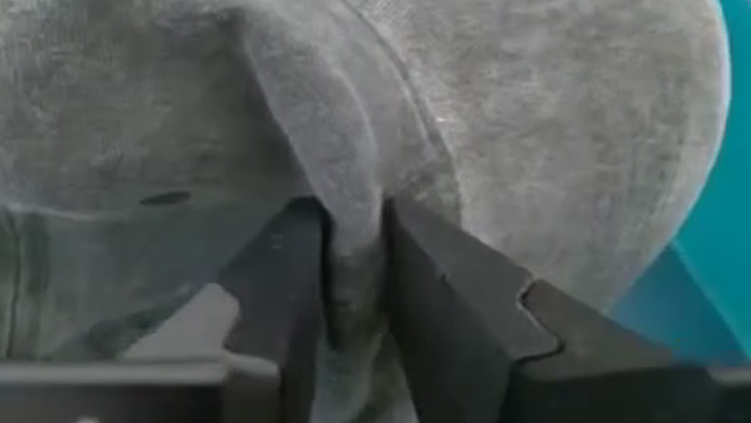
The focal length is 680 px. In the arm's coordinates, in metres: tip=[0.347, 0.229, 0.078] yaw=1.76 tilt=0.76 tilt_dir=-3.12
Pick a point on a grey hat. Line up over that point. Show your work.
Grey hat: at (250, 46)
Spot straight below the gripper: (356, 232)
Offset right in the picture ≈ -0.021 m
Offset up in the picture ≈ 0.019 m
Picture right, in the arm's axes = (cos(yaw), sin(yaw)) = (cos(1.76), sin(1.76)) = (-0.188, 0.982)
Picture up, in the arm's axes = (-sin(yaw), cos(yaw)) = (-0.982, -0.188)
Move = offset right · picture right + offset up · picture up = -0.021 · (-0.188, 0.982) + 0.019 · (-0.982, -0.188) = (-0.015, -0.024) m
New position = tip + move = (0.347, 0.229) + (-0.015, -0.024) = (0.332, 0.205) m
Length of the move = √((-0.015)² + (-0.024)²) = 0.028 m
Lined up before moving (within 0.02 m)? 0.028 ≥ 0.02, so no
